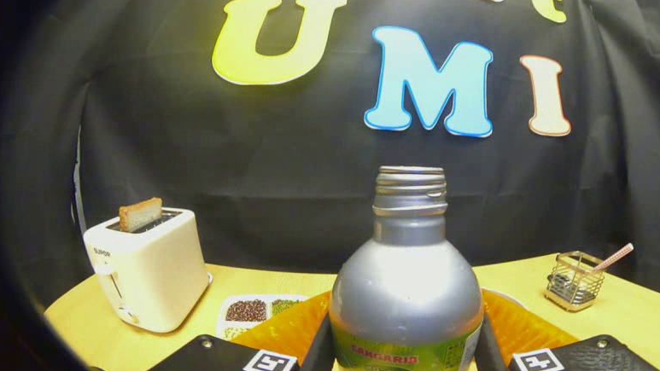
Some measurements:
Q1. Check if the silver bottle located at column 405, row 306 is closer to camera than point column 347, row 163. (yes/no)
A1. yes

